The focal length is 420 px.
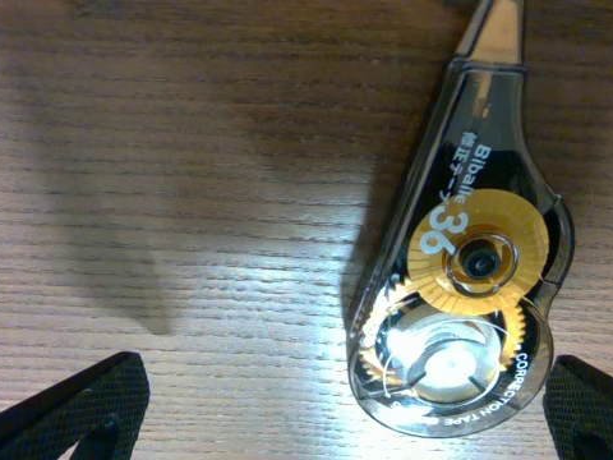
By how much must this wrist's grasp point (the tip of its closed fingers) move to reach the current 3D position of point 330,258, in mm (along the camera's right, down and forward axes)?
(-2, -27, 3)

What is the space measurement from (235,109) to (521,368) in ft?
0.27

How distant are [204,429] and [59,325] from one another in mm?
51

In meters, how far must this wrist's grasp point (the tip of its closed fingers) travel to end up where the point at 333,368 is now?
0.02

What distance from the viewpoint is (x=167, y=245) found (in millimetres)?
99

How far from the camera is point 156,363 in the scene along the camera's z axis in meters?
0.12

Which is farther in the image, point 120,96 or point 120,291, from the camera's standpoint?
point 120,291

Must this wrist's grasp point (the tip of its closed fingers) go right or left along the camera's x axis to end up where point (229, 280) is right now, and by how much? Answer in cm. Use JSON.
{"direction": "left", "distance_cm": 2.6}

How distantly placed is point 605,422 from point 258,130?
0.279ft

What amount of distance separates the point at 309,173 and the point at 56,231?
0.06 m

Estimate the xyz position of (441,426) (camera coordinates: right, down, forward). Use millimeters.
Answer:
(32, 46, 95)

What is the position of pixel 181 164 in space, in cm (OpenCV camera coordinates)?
(-2.6, -1.4, 8.9)

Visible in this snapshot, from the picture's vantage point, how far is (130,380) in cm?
9.5

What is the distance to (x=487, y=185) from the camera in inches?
2.90

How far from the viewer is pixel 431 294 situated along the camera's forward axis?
0.08m

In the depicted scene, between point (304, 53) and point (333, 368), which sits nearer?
point (304, 53)

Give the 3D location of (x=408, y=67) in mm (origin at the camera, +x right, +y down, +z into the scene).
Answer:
(19, -31, 77)

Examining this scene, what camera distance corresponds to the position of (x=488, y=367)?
0.291 feet

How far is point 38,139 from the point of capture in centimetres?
8.9

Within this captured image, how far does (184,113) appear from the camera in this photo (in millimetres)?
84

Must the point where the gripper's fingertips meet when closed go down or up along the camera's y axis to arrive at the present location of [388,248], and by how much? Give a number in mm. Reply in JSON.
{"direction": "up", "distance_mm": 30}

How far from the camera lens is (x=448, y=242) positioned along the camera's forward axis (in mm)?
78

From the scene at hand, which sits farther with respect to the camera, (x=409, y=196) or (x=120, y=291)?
(x=120, y=291)
